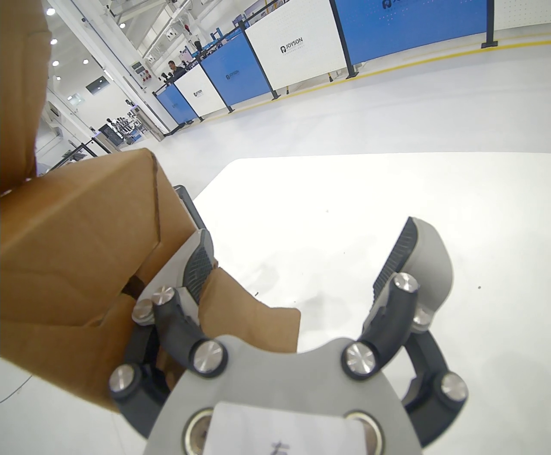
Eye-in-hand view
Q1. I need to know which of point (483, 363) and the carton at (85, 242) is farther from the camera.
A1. point (483, 363)

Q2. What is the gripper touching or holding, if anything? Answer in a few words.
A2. a brown cardboard box

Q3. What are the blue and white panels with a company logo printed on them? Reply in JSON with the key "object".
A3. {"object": "barrier panels"}

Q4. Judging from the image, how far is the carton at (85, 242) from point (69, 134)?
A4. 22.0 feet

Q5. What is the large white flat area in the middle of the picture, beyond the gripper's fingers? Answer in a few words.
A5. a white tabletop

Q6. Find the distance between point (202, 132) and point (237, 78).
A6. 4.1 feet

